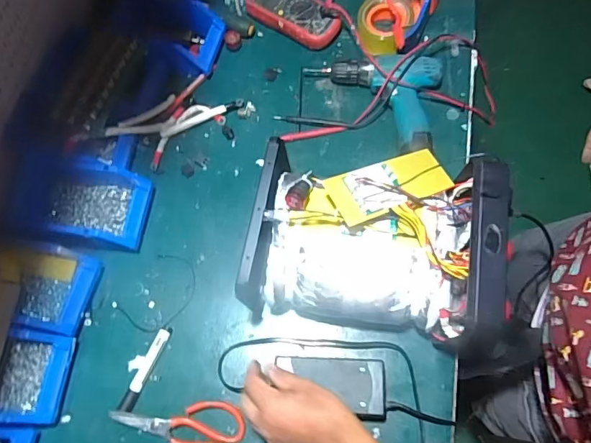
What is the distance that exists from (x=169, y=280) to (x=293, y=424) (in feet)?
1.04

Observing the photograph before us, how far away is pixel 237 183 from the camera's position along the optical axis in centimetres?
75.8

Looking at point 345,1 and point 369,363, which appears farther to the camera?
point 345,1

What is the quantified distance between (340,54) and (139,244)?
1.660ft

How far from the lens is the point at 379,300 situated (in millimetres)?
587

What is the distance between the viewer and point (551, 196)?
59.34 inches

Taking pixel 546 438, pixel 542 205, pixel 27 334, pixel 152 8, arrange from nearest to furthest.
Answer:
1. pixel 546 438
2. pixel 27 334
3. pixel 152 8
4. pixel 542 205

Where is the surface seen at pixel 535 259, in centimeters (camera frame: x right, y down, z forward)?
(40.1, 6.3, 75.5)

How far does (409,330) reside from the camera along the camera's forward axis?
25.94 inches

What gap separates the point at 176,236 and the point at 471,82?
57.6 cm

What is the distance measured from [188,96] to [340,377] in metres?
0.54

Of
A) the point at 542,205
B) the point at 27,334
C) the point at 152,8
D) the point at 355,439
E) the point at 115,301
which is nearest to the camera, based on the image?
the point at 355,439

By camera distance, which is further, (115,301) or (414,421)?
(115,301)

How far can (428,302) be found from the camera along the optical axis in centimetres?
57.8

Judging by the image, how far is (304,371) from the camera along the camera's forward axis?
24.11 inches

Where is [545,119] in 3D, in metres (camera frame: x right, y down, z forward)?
(0.867, -0.356, 1.573)

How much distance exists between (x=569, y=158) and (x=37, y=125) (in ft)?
5.15

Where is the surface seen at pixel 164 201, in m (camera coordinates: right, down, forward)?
(-0.215, -0.032, 0.744)

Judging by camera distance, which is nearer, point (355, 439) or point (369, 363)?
point (355, 439)

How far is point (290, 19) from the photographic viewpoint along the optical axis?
826 millimetres

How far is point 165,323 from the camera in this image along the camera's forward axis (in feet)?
2.22

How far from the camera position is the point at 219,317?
688 millimetres

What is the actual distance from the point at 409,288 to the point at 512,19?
193.1 cm
